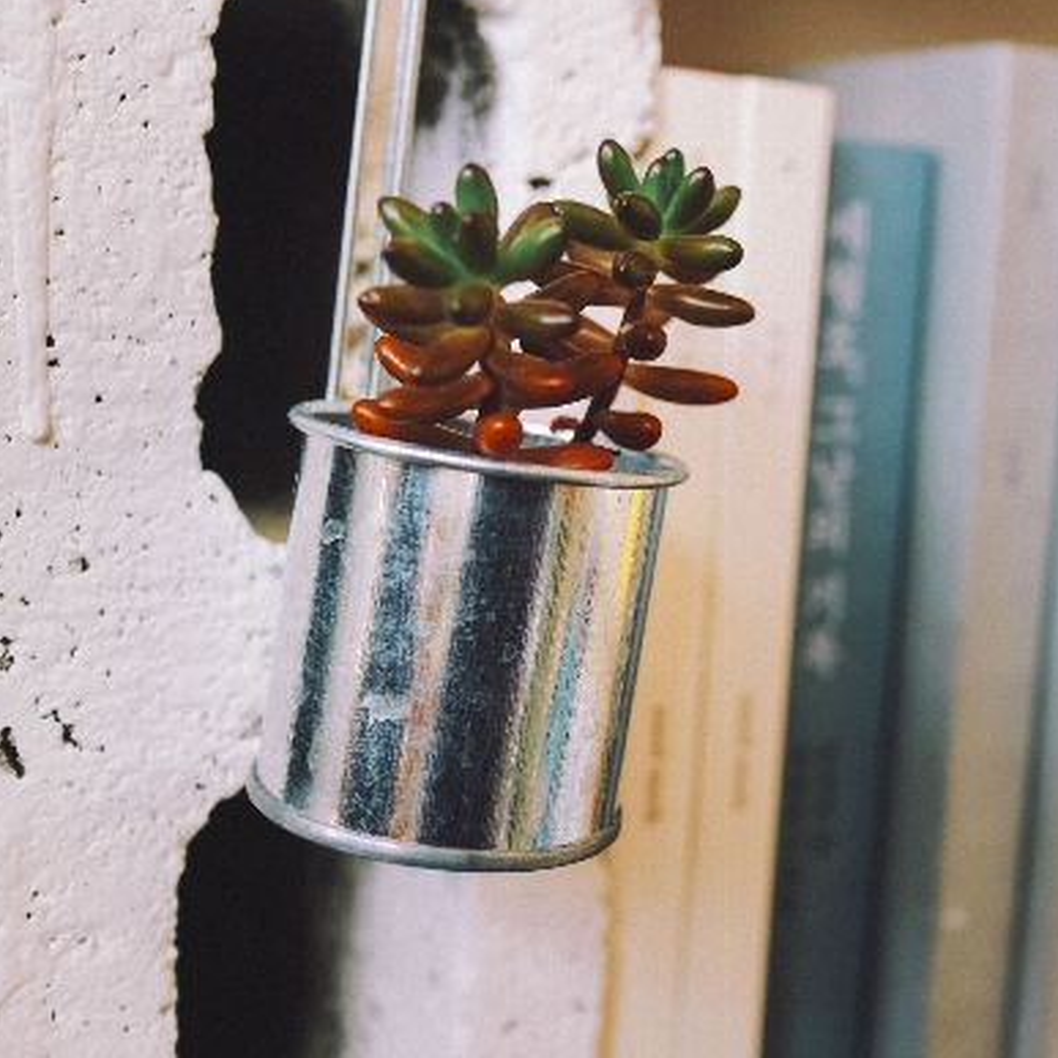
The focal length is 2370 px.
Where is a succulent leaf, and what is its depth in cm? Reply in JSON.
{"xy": [436, 400], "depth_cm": 37.3}
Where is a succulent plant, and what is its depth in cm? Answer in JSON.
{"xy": [550, 321], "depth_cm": 36.9}
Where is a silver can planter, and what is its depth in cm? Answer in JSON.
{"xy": [457, 649], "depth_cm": 37.8}
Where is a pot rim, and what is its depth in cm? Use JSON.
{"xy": [485, 466], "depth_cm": 37.1}
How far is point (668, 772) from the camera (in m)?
0.476
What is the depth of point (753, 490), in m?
0.472
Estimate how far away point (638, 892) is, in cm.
47.6
